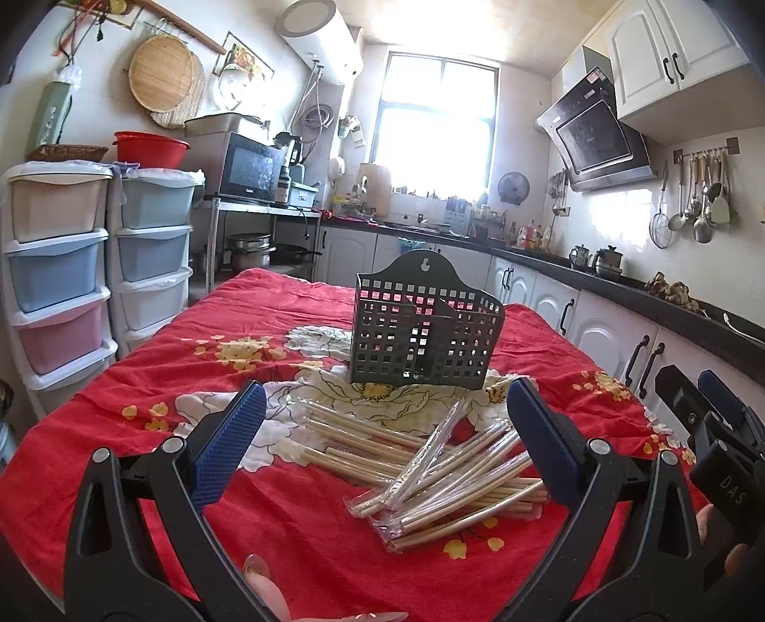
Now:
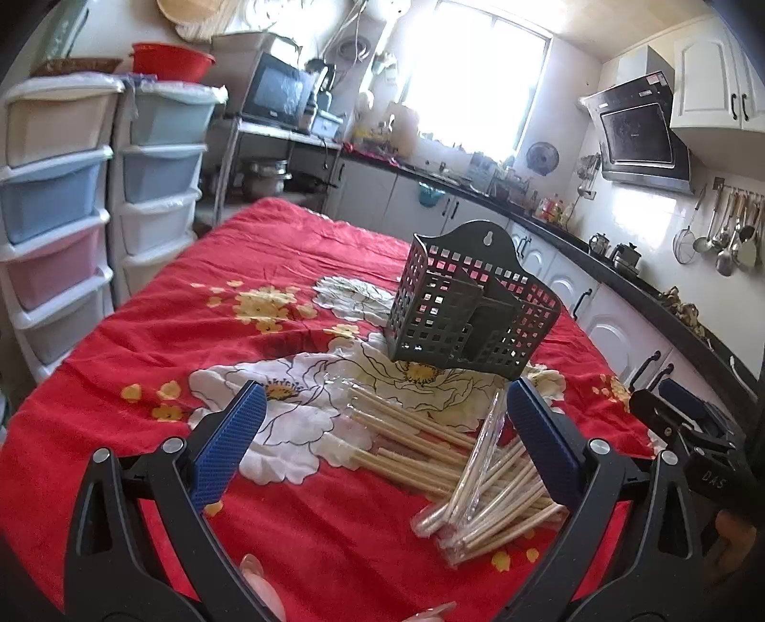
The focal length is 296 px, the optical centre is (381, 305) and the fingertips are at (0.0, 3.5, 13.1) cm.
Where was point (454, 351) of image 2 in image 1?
[407, 369]
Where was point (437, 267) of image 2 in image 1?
[383, 299]
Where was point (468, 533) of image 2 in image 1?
[408, 516]
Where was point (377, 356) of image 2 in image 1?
[335, 380]
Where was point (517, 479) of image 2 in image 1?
[471, 471]
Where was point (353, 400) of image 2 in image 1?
[310, 414]
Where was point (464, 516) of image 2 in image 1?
[400, 500]
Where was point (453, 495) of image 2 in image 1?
[392, 483]
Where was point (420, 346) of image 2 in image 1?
[374, 369]
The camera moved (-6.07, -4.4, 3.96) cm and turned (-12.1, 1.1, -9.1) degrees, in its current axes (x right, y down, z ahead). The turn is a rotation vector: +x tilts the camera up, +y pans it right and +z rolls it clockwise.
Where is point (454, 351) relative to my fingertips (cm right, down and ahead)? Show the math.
Match in image 1: (407, 369)
Lens distortion: small
Without the rotation = (407, 369) rotated by (12.1, -1.1, 9.1) degrees = (395, 308)
Shift in x = 395 - 454 = -59 px
Pixels from centre = 395 - 381 = 14 px
Depth = (focal length × move right - pixels from centre × move ahead) / shift = (296 × (-6.07) - 14 × 3.96) / (-59) = (-1796.72 - 55.44) / (-59) = -1852.16 / (-59) = 31.4 cm
Right of the camera ≈ 8.0 cm
Down from the camera ≈ 5.1 cm
From the fingertips = (right, down, depth) - fingertips = (8.0, 5.1, 31.4) - (0.0, 3.5, 13.1) = (8.0, 1.6, 18.3) cm
If I closed now, would that point be between the fingertips? no
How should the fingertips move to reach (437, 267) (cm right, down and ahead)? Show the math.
Match in image 1: (383, 299)
Lens distortion: small
Without the rotation = (383, 299) rotated by (12.1, -1.1, 9.1) degrees = (383, 235)
Shift in x = 383 - 437 = -54 px
Pixels from centre = 383 - 381 = 2 px
Depth = (focal length × move right - pixels from centre × move ahead) / shift = (296 × (-6.07) - 2 × 3.96) / (-54) = (-1796.72 - 7.92) / (-54) = -1804.64 / (-54) = 33.4 cm
Right of the camera = (x - centre x) × depth / focal length = (437 - 381) × 33.4 / 296 = 6.3 cm
Down from the camera = (y - centre y) × depth / focal length = (267 - 305) × 33.4 / 296 = -4.3 cm
From the fingertips = (right, down, depth) - fingertips = (6.3, -4.3, 33.4) - (0.0, 3.5, 13.1) = (6.3, -7.8, 20.3) cm
If I closed now, would that point be between the fingertips? no
